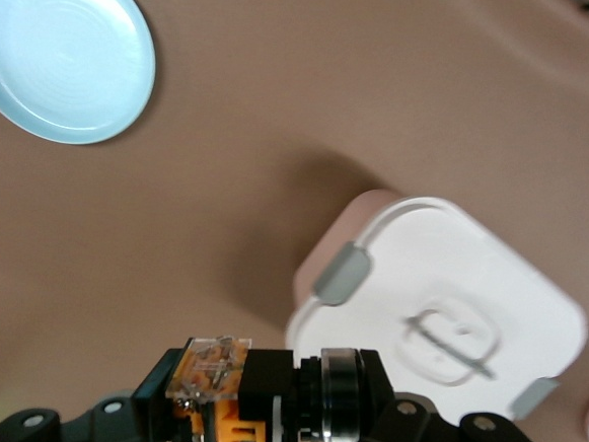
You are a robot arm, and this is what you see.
<question>Is pixel [468, 64] more in the foreground than the orange switch near [235, 420]?</question>
<answer>No</answer>
<question>how far pixel [275, 432] from pixel [494, 411]
(in cm) A rough figure will do. Spell it out.</question>
<answer>Forty-seven centimetres</answer>
<question>What is the distance between the orange switch near [235, 420] and pixel [541, 413], measured point to point (cm)? A rough figure will do. Spell it out.</question>
<answer>Eighty-two centimetres</answer>
<question>Can you tell how far pixel [275, 432] is from the camera (cm)? A rough figure will do. Spell it out.</question>
<answer>Twelve centimetres</answer>
